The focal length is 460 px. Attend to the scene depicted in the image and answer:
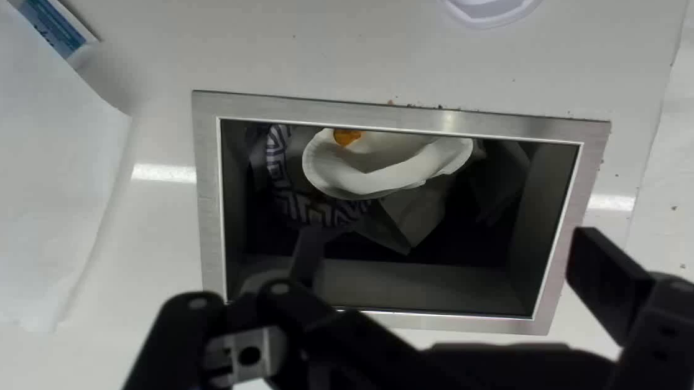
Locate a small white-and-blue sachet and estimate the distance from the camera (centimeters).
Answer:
(52, 20), 28.8 centimeters

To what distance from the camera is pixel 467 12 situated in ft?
0.919

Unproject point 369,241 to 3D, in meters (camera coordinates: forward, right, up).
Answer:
(0.576, 0.029, -0.058)

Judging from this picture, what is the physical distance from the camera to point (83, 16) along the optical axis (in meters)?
0.290

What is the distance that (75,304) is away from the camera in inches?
14.92

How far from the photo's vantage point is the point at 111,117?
0.300 meters

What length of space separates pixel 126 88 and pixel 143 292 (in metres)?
0.164

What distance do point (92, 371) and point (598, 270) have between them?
0.425 metres

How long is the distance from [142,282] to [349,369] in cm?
33.1

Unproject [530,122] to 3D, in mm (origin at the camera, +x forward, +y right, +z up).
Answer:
(309, 126, 49)

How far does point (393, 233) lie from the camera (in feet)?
1.866

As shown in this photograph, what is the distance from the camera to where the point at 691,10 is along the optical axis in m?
0.281

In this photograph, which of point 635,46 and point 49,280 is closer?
point 635,46

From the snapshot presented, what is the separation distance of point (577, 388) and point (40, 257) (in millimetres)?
367

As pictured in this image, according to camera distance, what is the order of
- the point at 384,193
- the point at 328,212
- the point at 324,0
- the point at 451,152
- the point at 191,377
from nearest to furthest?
the point at 191,377, the point at 324,0, the point at 451,152, the point at 384,193, the point at 328,212

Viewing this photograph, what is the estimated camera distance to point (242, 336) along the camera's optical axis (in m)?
0.111

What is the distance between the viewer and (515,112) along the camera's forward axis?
0.308 metres

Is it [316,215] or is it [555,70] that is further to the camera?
[316,215]
